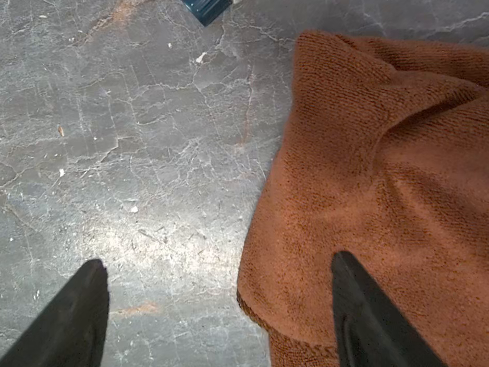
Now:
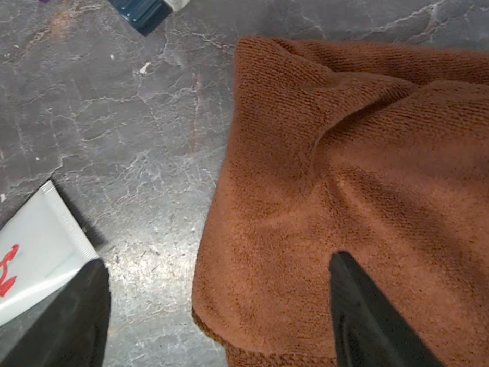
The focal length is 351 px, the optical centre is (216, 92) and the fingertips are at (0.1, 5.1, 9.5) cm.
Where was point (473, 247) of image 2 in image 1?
out of view
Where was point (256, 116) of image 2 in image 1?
[316, 110]
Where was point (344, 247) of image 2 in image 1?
[397, 247]
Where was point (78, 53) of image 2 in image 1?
[138, 40]
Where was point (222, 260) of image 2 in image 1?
[272, 248]
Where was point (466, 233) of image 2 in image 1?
out of view
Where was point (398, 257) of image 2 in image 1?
[455, 262]
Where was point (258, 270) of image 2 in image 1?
[310, 261]
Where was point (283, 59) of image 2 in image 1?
[346, 55]
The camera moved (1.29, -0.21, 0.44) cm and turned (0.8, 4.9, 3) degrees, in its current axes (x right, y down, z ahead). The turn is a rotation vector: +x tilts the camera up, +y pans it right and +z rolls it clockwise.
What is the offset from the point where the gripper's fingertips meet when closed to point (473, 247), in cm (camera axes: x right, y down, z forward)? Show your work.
In image 1: out of view, so can't triangulate
Estimated depth ≈ 15.5 cm
Right of the camera ≈ 11.4 cm
Down from the camera ≈ 6.4 cm
Offset = (right, down, depth) − fingertips = (11.4, 6.4, 15.5) − (0.1, 5.1, 9.5) = (11.3, 1.3, 6.0) cm
Is that point where the fingertips would close? no
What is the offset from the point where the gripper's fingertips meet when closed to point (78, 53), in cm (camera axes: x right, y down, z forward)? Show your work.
In image 1: (138, 40)
Lens distortion: small
With the camera's turn undone = (138, 40) rotated by (-0.8, -4.9, -3) degrees = (103, 49)
Parallax in x = 103 − 78 = 25 px
Pixels from centre = 103 − 216 = -113 px
Depth = (focal length × move right − pixels from centre × move ahead) / parallax = (351 × 1.29 − (-113) × 0.44) / 25 = (452.79 − (-49.72)) / 25 = 502.51 / 25 = 20.1 cm
Right of the camera = (x − centre x) × depth / focal length = (78 − 216) × 20.1 / 351 = -7.9 cm
Down from the camera = (y − centre y) × depth / focal length = (53 − 92) × 20.1 / 351 = -2.2 cm
Offset = (right, down, depth) − fingertips = (-7.9, -2.2, 20.1) − (0.1, 5.1, 9.5) = (-8.0, -7.3, 10.6) cm
Is that point where the fingertips would close? no
